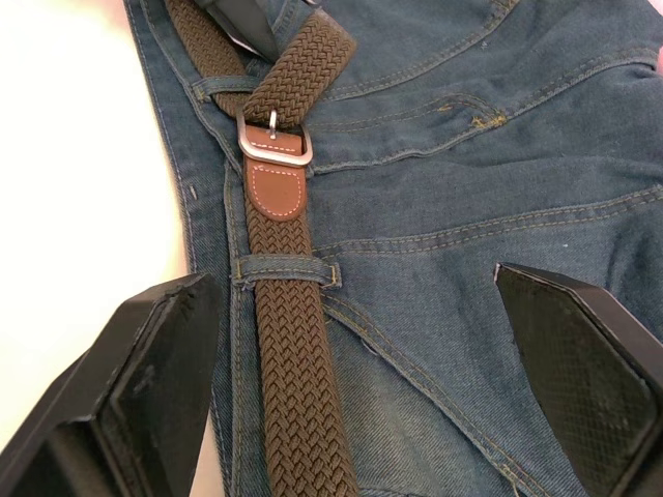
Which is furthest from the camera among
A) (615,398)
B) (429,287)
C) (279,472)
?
(429,287)

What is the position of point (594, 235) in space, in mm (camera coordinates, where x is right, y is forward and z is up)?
(112, 172, 4)

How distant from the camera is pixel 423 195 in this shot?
0.599 ft

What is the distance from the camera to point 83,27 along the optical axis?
20.1 centimetres

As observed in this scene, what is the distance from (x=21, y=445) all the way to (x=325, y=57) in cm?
17.4

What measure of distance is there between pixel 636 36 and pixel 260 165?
203 mm

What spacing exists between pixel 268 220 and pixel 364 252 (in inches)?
1.61

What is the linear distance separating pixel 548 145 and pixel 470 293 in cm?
9.0

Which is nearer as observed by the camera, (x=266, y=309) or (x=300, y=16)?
(x=266, y=309)

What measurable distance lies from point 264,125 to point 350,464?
5.28 inches

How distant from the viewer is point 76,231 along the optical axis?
14.4cm

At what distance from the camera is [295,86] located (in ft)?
0.578

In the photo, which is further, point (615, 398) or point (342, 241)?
point (342, 241)

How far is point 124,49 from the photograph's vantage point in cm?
20.1

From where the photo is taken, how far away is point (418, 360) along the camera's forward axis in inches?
5.77

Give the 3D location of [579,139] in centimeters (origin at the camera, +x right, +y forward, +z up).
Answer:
(11.9, 19.2, 5.1)

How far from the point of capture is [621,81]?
19.5 cm

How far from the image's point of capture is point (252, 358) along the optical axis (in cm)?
13.1

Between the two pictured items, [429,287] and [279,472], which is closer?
[279,472]

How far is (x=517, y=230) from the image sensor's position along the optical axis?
172mm

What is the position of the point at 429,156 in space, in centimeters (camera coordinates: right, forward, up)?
(4.8, 19.9, 4.3)

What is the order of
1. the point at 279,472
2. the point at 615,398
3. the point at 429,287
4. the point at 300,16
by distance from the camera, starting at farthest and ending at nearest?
1. the point at 300,16
2. the point at 429,287
3. the point at 279,472
4. the point at 615,398

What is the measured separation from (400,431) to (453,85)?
178 mm
